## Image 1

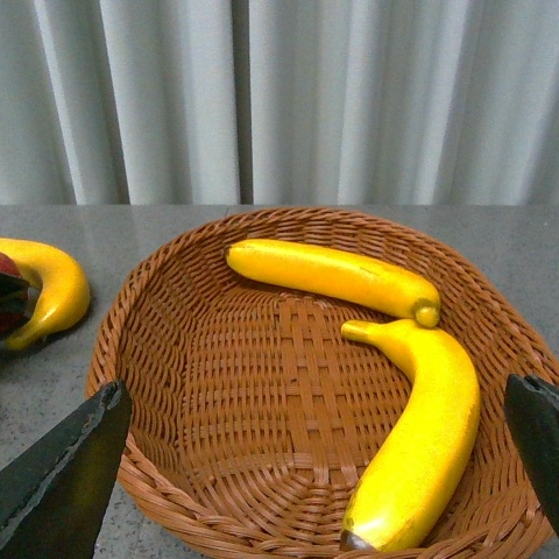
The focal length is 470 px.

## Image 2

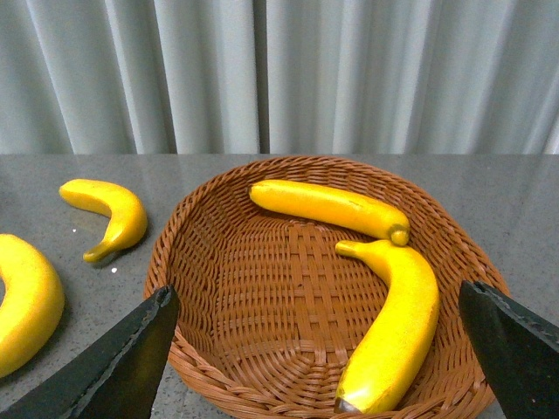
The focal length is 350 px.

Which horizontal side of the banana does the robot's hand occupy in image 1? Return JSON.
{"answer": "left"}
